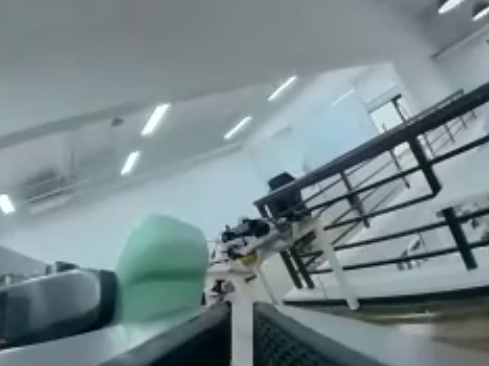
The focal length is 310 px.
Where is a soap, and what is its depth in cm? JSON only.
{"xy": [161, 260], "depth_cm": 14.2}
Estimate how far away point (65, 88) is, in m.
2.450
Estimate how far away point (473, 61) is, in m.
7.030
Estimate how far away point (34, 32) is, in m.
2.383
